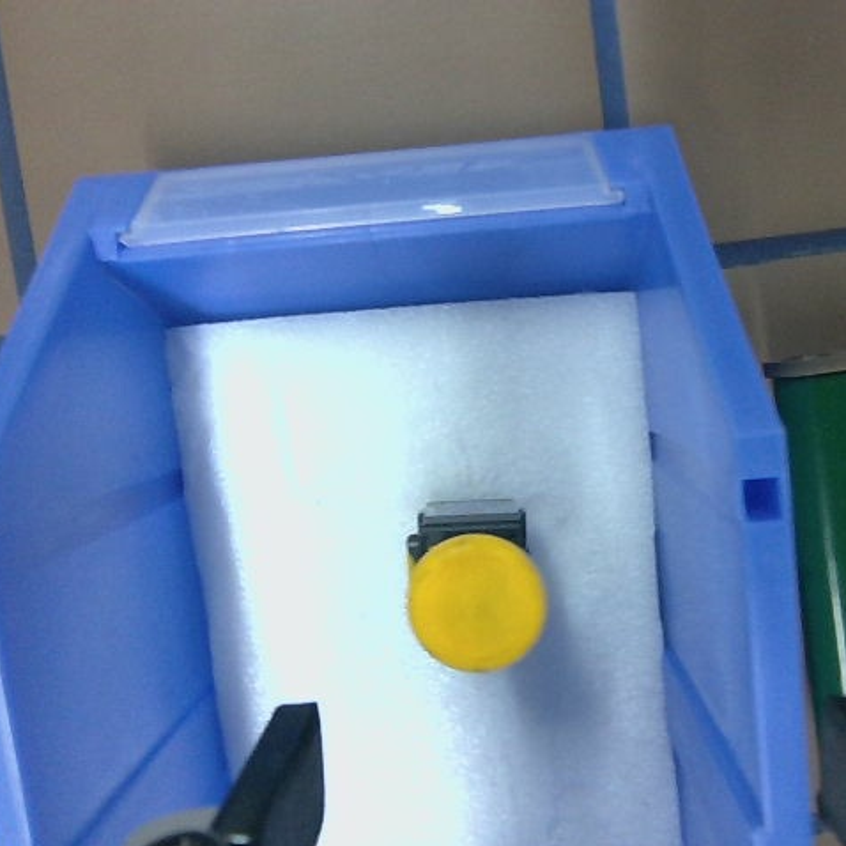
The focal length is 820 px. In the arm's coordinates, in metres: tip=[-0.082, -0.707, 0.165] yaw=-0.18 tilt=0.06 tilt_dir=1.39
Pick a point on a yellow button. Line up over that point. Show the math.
Yellow button: pixel (480, 597)
Spot straight below the gripper: (549, 625)
Gap right in the picture ~ -0.019 m
Gap up in the picture ~ 0.009 m
Picture right, in the arm's axes = (cos(yaw), sin(yaw)) = (cos(-0.18), sin(-0.18)) = (0.984, -0.179)
Picture up, in the arm's axes = (-sin(yaw), cos(yaw)) = (0.179, 0.984)
Move = gap right * picture right + gap up * picture up = -0.019 * (0.984, -0.179) + 0.009 * (0.179, 0.984) = (-0.017, 0.012) m
Goal = tip + move = (-0.082, -0.707) + (-0.017, 0.012) = (-0.099, -0.695) m
Distance to move = sqrt((-0.017)**2 + 0.012**2) = 0.021 m
Lined up before moving (within 0.02 m)? 0.021 >= 0.02, so no
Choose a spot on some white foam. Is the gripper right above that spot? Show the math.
White foam: pixel (326, 425)
Spot straight below the gripper: (549, 625)
Gap right in the picture ~ -0.076 m
Gap up in the picture ~ 0.053 m
Picture right, in the arm's axes = (cos(yaw), sin(yaw)) = (cos(-0.18), sin(-0.18)) = (0.984, -0.179)
Picture up, in the arm's axes = (-sin(yaw), cos(yaw)) = (0.179, 0.984)
Move = gap right * picture right + gap up * picture up = -0.076 * (0.984, -0.179) + 0.053 * (0.179, 0.984) = (-0.065, 0.066) m
Goal = tip + move = (-0.082, -0.707) + (-0.065, 0.066) = (-0.147, -0.641) m
Distance to move = sqrt((-0.065)**2 + 0.066**2) = 0.093 m
Lined up (within 0.02 m)? 0.093 >= 0.02, so no
